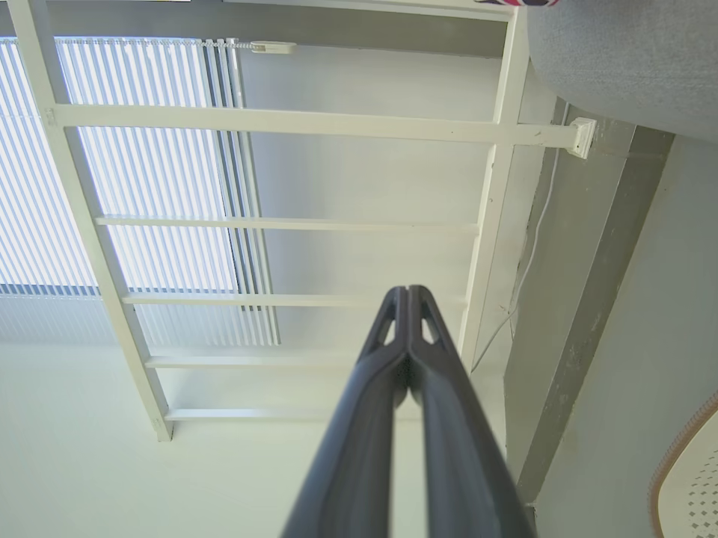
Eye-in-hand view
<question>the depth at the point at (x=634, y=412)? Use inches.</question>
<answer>23.2 inches</answer>
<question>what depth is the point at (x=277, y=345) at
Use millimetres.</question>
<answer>1068 millimetres</answer>
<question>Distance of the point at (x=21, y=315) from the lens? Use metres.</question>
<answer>1.097 metres</answer>
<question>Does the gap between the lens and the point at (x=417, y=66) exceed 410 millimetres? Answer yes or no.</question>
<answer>yes</answer>
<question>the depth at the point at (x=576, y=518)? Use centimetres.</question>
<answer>76.3 centimetres</answer>
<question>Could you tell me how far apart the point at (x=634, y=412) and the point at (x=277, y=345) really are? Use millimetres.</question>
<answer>858 millimetres</answer>
